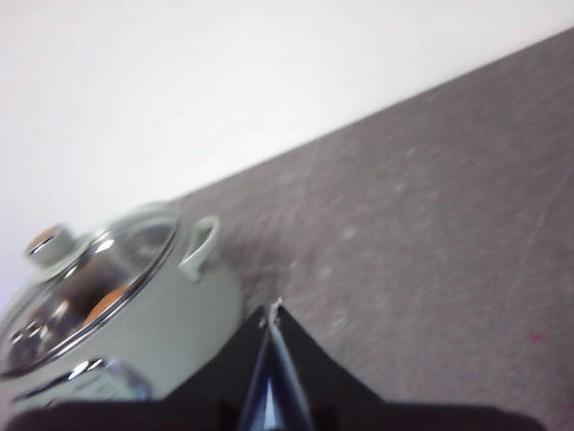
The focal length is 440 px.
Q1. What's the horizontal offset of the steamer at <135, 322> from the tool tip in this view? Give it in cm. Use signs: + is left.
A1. 11.1

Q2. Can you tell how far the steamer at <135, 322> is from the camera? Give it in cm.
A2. 36.4

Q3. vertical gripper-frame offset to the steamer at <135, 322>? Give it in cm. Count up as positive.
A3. -12.9

